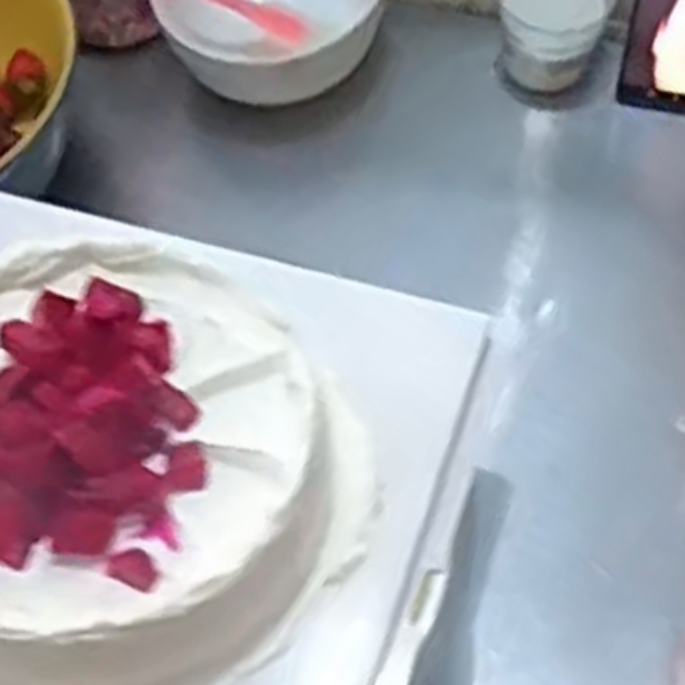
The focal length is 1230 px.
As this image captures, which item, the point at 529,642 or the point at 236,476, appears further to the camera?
the point at 529,642

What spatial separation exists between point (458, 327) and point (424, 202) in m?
0.334

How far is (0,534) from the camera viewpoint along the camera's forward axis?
0.460 m

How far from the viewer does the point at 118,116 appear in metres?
0.912

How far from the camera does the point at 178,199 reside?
927mm

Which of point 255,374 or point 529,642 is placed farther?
point 529,642

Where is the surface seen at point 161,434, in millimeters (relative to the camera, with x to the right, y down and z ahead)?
(-72, 37, 490)

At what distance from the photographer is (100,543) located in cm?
46.2

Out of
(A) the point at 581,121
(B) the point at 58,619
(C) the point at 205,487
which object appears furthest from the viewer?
(A) the point at 581,121

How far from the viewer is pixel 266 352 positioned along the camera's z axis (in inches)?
20.16

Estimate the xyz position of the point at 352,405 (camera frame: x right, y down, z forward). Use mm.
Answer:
(4, 28, 540)

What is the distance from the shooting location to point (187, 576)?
450 mm

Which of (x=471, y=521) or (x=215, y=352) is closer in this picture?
(x=215, y=352)

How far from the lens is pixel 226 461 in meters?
0.484

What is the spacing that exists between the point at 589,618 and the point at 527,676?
0.045 m

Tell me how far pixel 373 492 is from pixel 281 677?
8.8 centimetres

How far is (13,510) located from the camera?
46.0cm

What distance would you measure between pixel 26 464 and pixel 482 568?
0.976 feet

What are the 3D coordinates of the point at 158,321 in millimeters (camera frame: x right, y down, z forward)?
(-77, -8, 517)

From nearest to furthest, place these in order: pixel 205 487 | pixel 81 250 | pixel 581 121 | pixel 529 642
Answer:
pixel 205 487 < pixel 81 250 < pixel 529 642 < pixel 581 121

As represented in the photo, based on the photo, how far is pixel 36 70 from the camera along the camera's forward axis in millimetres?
812

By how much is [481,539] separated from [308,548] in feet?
0.640

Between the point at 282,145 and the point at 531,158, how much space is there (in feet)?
0.589
